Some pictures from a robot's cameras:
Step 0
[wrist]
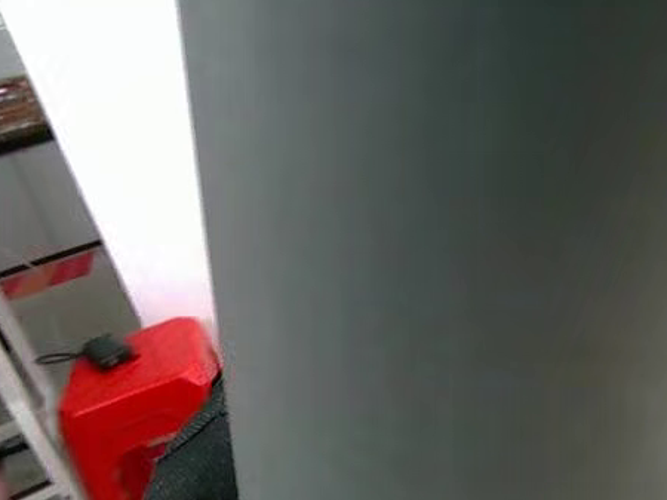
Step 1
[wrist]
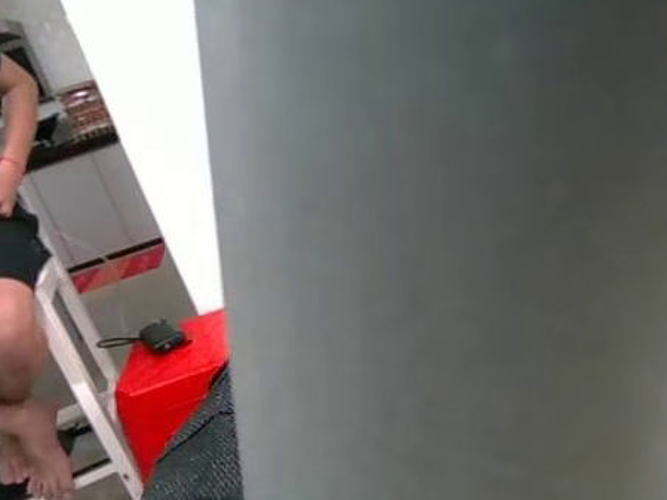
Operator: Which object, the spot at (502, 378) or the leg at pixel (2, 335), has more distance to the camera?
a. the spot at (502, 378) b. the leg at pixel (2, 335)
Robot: b.
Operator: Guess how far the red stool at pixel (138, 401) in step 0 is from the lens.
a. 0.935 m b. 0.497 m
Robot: a.
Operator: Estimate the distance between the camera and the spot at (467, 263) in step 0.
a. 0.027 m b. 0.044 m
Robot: b.
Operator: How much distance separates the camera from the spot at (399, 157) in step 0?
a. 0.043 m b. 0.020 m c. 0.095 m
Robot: a.
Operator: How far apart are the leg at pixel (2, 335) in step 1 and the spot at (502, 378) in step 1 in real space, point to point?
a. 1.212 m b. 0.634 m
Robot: a.
